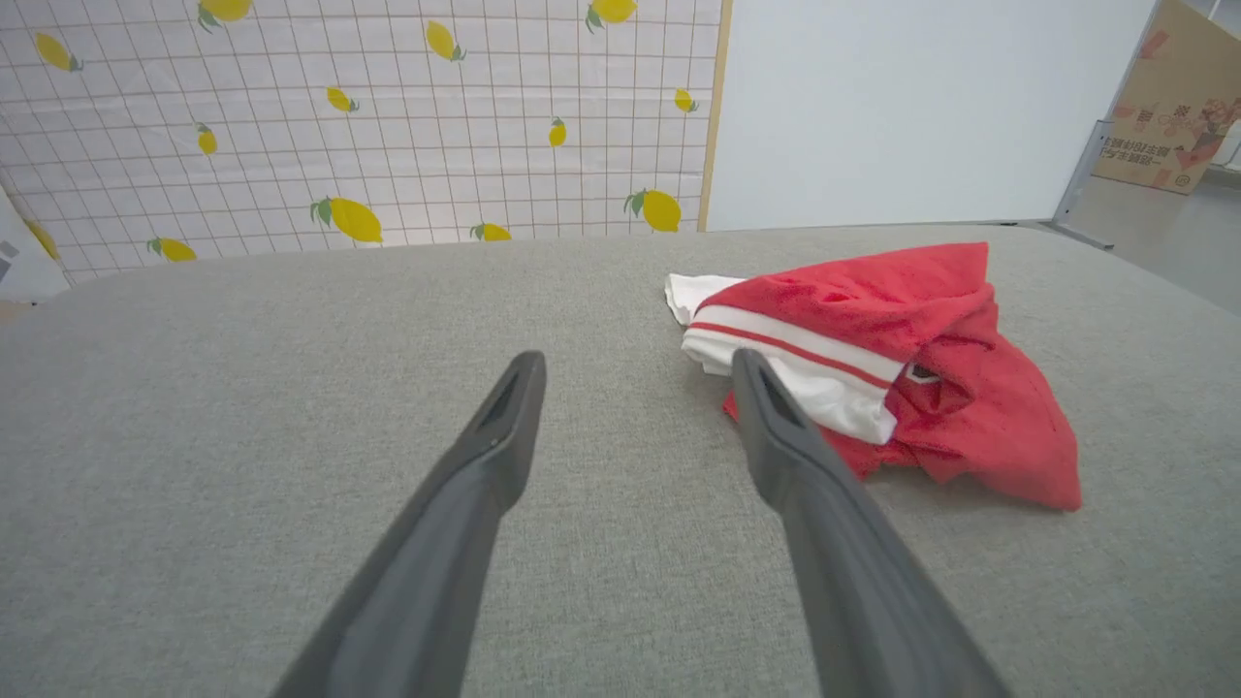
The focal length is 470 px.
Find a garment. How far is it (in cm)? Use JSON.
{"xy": [924, 394], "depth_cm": 21.0}
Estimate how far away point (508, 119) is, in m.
0.83
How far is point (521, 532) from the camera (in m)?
0.19
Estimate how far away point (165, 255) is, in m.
0.85
